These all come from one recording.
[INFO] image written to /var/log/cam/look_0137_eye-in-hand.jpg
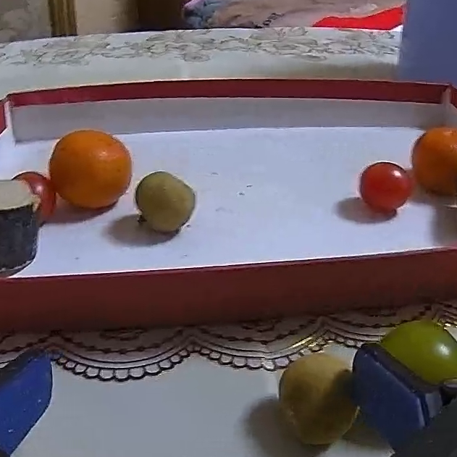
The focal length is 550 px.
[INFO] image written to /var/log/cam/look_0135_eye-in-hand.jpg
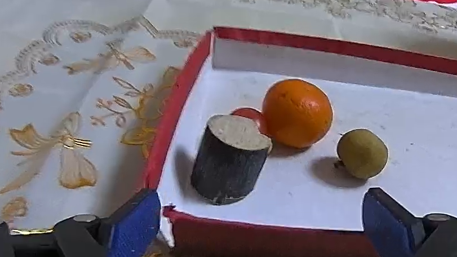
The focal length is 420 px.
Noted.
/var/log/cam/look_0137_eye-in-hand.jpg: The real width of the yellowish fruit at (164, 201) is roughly 3 centimeters.
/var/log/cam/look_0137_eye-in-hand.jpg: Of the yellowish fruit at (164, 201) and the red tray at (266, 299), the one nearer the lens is the red tray.
